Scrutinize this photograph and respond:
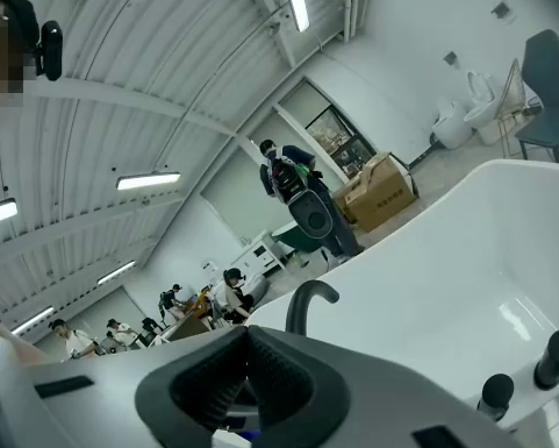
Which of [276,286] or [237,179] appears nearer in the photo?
[276,286]

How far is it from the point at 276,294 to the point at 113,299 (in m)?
4.598

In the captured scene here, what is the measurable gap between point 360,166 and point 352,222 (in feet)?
4.410

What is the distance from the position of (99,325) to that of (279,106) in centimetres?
659.8

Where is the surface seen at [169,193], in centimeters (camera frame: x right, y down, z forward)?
(-240.0, -72.1, 341.3)

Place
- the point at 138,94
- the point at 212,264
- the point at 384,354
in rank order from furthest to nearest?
1. the point at 212,264
2. the point at 138,94
3. the point at 384,354

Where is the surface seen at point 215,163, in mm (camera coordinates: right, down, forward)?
(-1349, -1338, 3588)

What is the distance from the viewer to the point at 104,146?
1.368 m

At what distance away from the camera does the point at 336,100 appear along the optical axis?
2.882 m

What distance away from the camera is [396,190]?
1938mm

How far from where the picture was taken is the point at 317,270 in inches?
91.46

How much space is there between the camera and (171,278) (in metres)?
4.362

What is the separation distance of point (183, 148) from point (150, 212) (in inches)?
69.42

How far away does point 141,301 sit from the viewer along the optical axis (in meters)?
3.504

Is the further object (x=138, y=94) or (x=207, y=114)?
(x=207, y=114)

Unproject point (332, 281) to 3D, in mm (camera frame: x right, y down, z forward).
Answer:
(266, 272, 828)

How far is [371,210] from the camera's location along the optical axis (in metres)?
2.107

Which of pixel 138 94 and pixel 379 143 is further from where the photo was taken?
pixel 379 143

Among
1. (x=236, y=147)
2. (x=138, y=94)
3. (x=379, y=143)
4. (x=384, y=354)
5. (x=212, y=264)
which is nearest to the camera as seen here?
(x=384, y=354)

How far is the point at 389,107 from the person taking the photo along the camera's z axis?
2659 mm

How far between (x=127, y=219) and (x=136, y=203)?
0.589 meters

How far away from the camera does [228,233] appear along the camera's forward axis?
3906 millimetres

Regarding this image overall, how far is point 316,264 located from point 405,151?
8.423ft
